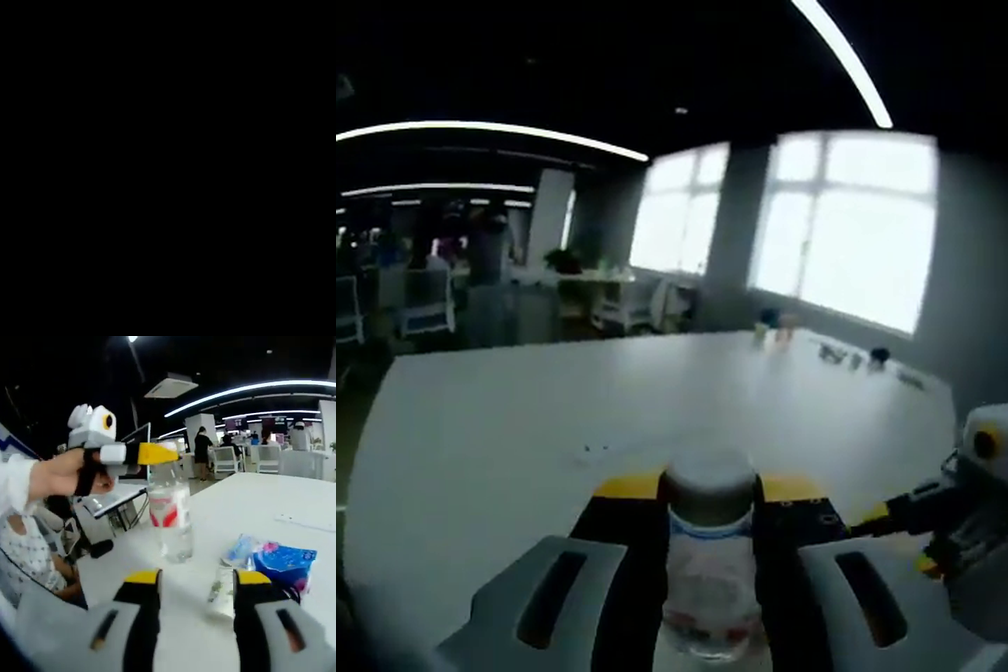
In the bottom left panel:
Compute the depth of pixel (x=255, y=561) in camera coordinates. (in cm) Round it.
around 23 cm
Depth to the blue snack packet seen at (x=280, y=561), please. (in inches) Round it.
around 8 in
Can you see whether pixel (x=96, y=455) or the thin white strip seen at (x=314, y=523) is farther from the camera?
the thin white strip seen at (x=314, y=523)
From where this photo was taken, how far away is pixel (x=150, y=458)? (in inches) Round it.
around 7 in
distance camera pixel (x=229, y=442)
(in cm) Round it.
around 255 cm
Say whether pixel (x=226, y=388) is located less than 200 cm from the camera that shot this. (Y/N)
N
